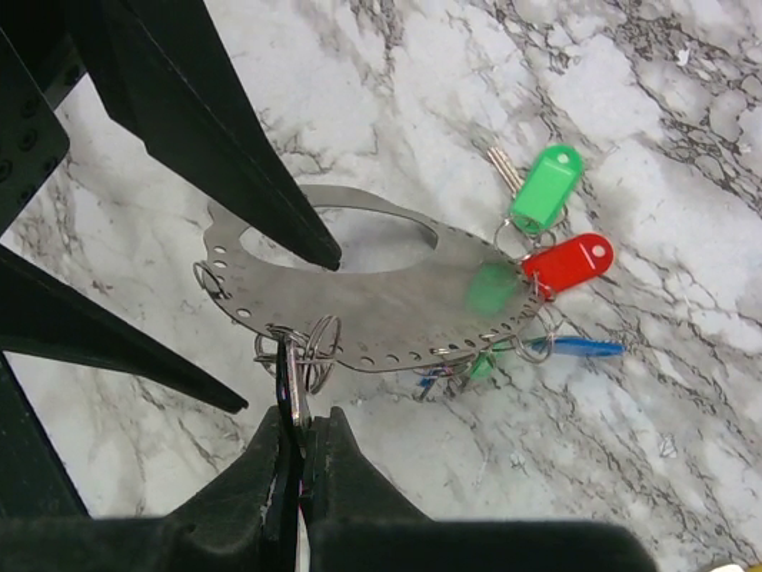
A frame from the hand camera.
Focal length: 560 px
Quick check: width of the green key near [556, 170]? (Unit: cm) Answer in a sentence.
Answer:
The estimated width of the green key near [556, 170] is 2.2 centimeters.
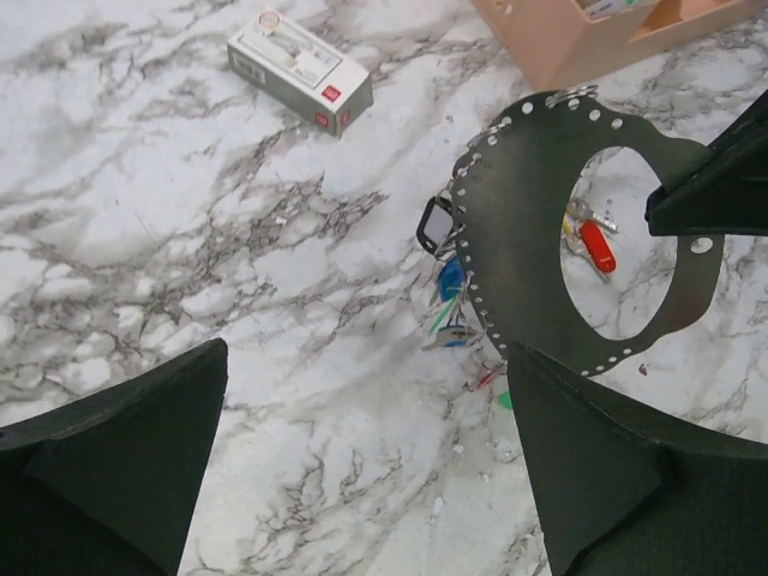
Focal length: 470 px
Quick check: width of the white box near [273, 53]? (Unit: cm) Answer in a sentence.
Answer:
The estimated width of the white box near [273, 53] is 6.1 centimeters.
